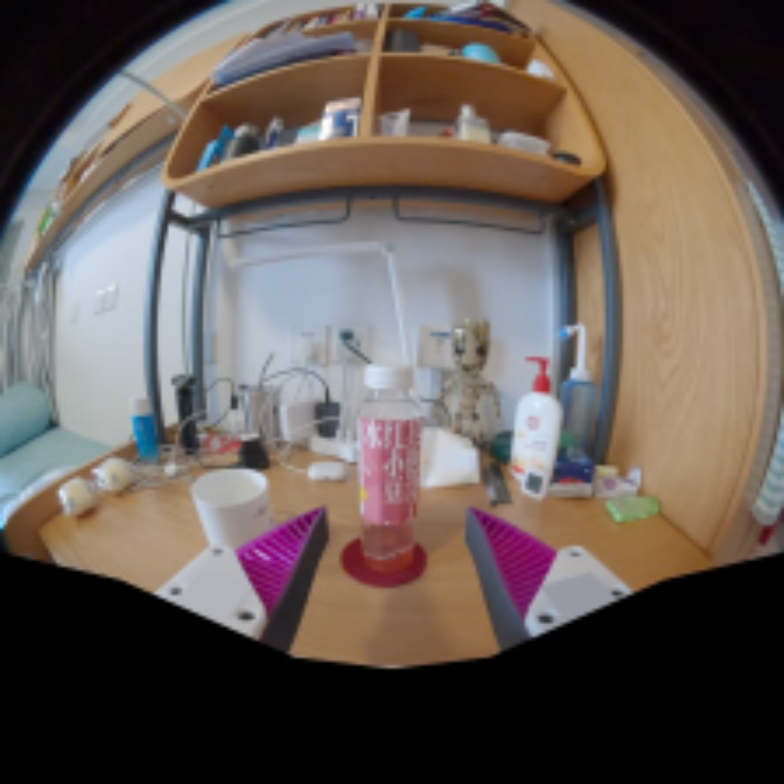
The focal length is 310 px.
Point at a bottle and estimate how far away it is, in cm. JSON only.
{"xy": [390, 421], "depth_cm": 22.6}
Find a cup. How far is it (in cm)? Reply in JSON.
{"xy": [229, 505], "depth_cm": 20.5}
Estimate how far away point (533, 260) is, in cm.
59.8
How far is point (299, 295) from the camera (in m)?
0.61
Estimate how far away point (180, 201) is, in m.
0.55
